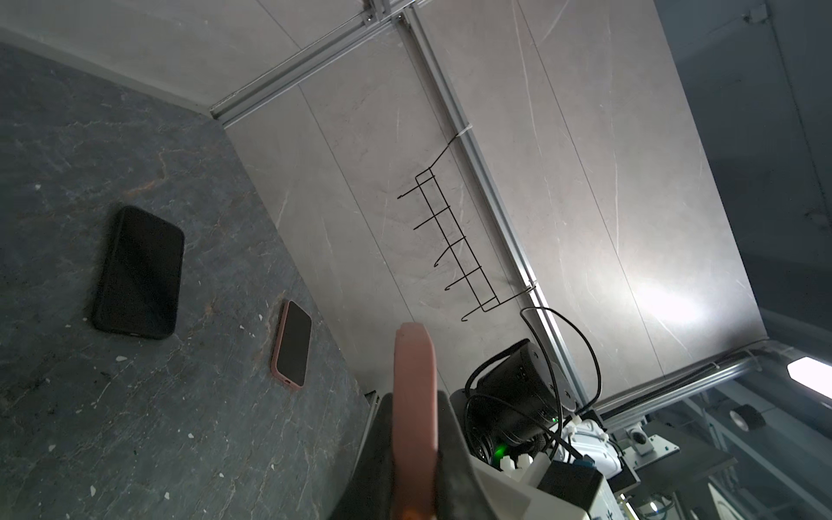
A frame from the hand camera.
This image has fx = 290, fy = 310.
Compute the depth of the phone at pixel (x=290, y=356) in camera coordinates.
20.1 inches.
Need the phone at pixel (x=290, y=356)'s length.
6.0 inches.
